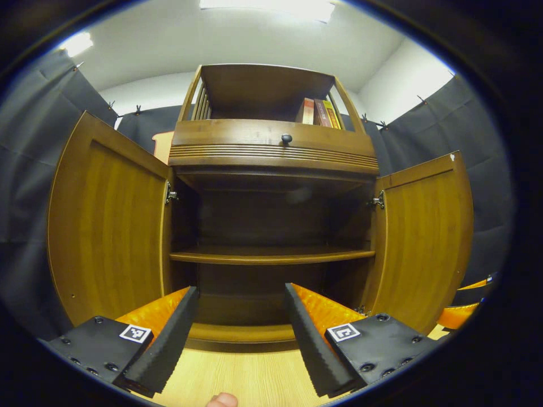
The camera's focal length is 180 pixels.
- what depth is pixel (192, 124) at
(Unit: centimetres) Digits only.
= 41.9
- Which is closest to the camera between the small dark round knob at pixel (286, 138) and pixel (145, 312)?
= pixel (145, 312)
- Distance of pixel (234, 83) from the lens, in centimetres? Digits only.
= 66.8
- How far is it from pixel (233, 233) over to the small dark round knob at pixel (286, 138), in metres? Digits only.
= 0.479
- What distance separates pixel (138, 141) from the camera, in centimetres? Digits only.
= 87.6
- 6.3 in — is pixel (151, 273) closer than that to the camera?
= no
